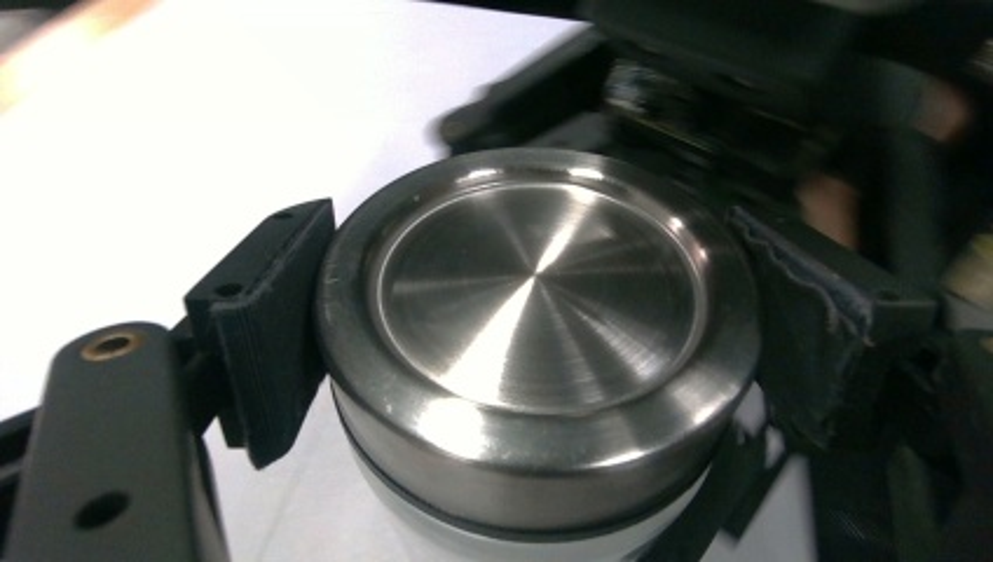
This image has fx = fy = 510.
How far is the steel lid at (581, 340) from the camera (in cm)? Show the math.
Actual size ≈ 6.8 cm
Opposite edges: (324, 340), (757, 340)
Size in the image = 757 − 324 = 433 px
Distance = focal length × actual size / size in the image = 510 × 6.8 / 433 = 8.0 cm
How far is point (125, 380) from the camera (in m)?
0.062
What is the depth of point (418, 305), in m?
0.085
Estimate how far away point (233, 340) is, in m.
0.071
